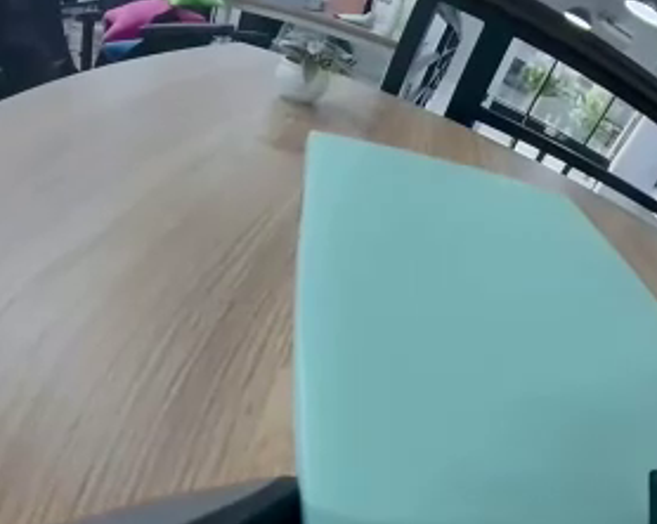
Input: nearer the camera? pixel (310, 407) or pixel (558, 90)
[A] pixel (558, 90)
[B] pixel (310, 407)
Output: B
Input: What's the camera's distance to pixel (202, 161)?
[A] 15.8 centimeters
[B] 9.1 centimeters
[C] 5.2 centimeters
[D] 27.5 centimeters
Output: D
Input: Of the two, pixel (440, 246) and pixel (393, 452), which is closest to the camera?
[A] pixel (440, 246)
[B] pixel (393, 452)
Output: B
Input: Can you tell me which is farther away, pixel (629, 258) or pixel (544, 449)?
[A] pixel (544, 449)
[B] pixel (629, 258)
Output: B
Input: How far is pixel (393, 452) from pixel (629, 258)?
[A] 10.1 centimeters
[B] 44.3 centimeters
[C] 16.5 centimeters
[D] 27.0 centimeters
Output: B
